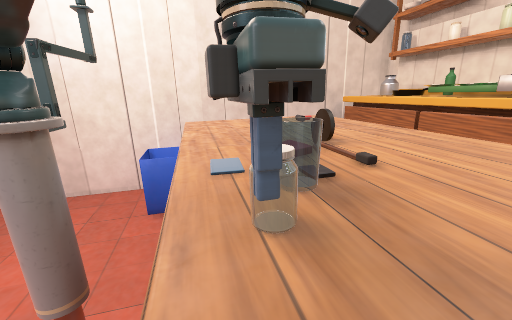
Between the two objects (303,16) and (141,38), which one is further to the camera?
(141,38)

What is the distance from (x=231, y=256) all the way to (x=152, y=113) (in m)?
2.449

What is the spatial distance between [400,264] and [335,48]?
293.2cm

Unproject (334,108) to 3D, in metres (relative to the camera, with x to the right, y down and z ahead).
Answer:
(0.952, -0.624, 2.922)

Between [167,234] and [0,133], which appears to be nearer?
[167,234]

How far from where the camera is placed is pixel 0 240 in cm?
171.2

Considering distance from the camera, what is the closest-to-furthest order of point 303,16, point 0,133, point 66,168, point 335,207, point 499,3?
point 303,16
point 335,207
point 0,133
point 499,3
point 66,168

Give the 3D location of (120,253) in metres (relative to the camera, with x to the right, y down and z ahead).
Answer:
(-0.862, 0.595, 1.534)

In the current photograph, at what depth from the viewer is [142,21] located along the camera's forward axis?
2.213 metres

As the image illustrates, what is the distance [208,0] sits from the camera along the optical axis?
2302mm

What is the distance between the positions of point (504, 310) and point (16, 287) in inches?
75.26

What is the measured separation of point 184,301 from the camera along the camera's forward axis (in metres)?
0.219

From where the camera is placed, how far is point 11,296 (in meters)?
1.222

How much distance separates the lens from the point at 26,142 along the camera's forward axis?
51.1cm

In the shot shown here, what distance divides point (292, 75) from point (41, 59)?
2.838 feet

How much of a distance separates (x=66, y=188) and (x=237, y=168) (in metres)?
2.614

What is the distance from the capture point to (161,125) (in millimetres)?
2479

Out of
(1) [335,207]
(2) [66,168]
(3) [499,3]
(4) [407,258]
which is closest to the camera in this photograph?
(4) [407,258]

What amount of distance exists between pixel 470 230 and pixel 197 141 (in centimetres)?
84.5

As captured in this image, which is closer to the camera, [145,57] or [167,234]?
[167,234]

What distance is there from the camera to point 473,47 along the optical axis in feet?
6.650

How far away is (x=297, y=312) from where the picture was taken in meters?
0.205

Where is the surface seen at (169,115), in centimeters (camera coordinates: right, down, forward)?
(-88.8, -45.7, 247.4)
